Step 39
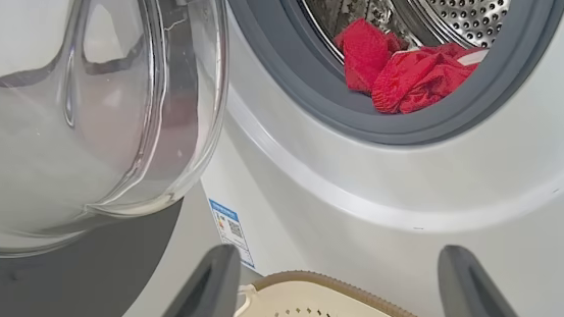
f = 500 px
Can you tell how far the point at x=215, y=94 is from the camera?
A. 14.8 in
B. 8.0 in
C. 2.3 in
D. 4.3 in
A
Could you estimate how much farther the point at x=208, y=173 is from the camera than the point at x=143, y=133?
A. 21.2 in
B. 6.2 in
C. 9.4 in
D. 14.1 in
D
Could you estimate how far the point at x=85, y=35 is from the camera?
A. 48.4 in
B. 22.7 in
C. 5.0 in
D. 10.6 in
D
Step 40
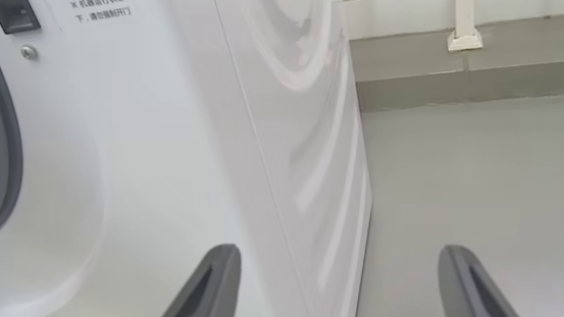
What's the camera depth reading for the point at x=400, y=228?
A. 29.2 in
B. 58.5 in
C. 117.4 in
A
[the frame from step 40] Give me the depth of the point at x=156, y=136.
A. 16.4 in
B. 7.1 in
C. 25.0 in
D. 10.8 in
D
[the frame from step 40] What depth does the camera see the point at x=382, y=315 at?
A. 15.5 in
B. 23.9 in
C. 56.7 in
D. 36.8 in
B
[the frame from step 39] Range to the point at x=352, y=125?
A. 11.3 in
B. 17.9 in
B
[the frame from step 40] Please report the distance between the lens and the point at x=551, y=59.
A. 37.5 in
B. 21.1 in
A
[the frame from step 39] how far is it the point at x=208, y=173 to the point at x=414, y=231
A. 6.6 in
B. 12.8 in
B
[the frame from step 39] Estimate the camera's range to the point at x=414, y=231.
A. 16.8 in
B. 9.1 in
A
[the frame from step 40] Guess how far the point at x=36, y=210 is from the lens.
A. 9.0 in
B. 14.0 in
B
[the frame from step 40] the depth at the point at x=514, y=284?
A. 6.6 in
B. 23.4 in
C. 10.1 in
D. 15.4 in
B
